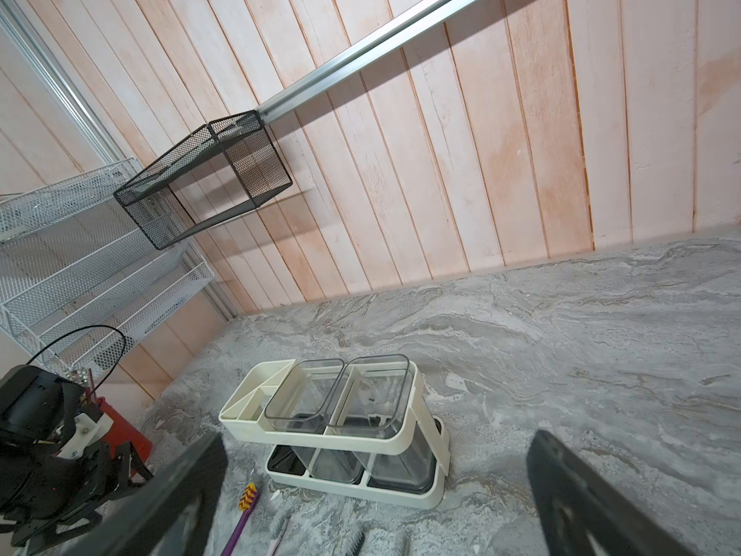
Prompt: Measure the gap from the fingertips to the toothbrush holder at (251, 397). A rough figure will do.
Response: ~33 centimeters

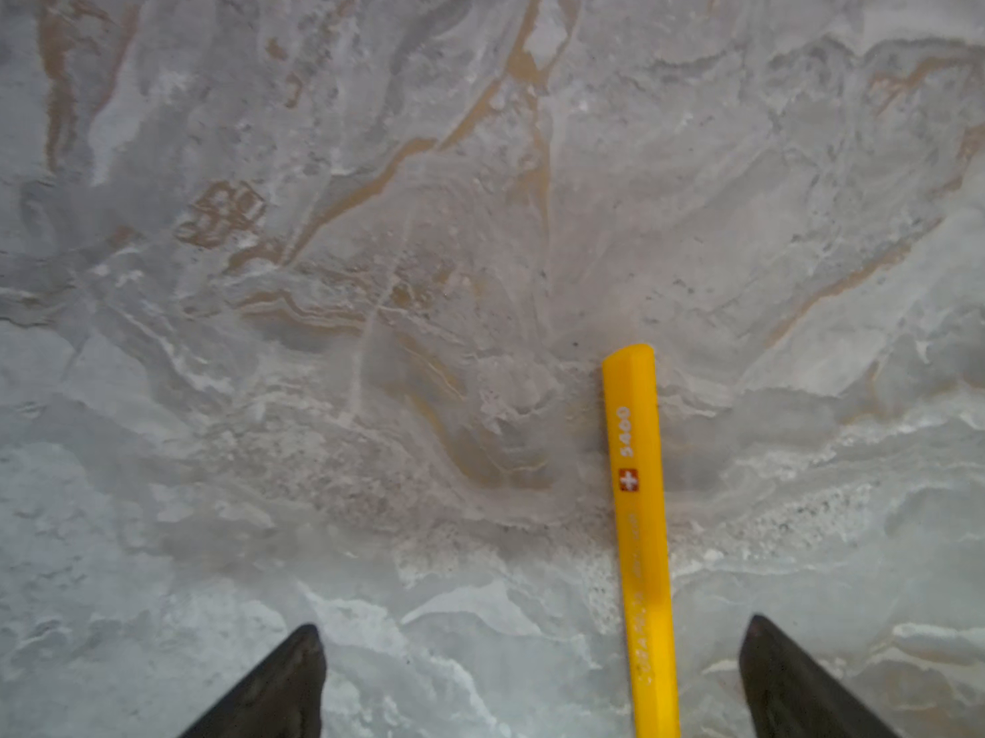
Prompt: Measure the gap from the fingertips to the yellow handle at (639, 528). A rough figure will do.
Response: ~4 centimeters

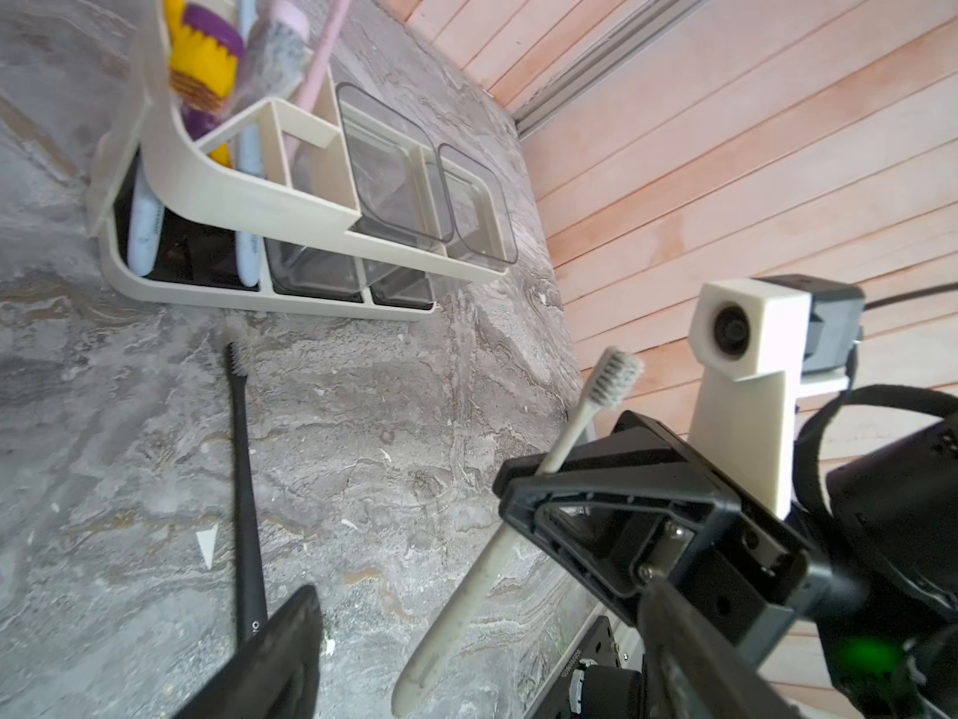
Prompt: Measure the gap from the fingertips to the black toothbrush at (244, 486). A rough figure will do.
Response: ~18 centimeters

